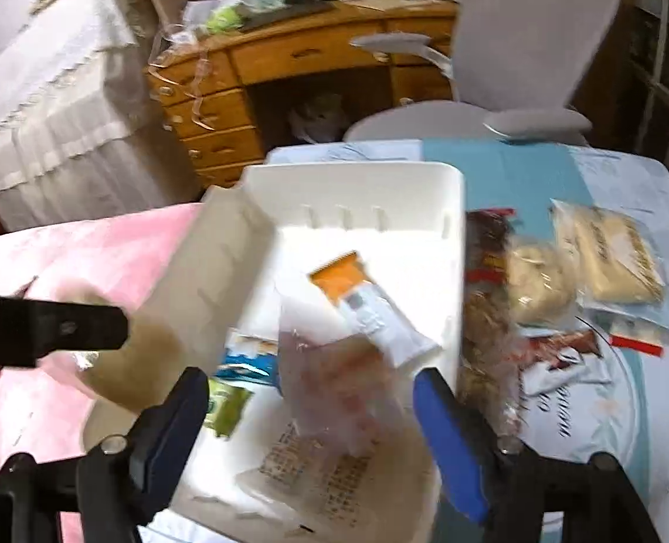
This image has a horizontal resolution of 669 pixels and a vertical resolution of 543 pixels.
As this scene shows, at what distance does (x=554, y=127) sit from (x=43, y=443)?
0.97m

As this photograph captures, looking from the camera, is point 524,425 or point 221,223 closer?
point 524,425

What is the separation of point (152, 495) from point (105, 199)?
1674mm

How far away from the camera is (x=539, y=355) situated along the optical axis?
0.25 metres

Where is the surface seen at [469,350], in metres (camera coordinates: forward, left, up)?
(0.249, -0.101, -0.058)

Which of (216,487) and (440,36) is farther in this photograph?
(440,36)

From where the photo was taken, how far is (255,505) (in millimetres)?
226

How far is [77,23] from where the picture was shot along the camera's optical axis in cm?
85.8

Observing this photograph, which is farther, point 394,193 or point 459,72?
point 459,72

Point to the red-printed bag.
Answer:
[339,390]

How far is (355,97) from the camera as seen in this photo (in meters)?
1.47

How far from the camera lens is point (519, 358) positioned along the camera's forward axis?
262 millimetres

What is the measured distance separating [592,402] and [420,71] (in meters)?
1.01

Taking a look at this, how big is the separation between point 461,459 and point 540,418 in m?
0.22

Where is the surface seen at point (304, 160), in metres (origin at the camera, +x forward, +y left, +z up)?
(0.504, 0.042, 0.161)

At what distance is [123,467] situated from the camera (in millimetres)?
64

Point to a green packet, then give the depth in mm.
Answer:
[225, 405], 274 mm

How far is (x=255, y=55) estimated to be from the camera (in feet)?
3.13

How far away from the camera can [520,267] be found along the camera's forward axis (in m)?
0.29
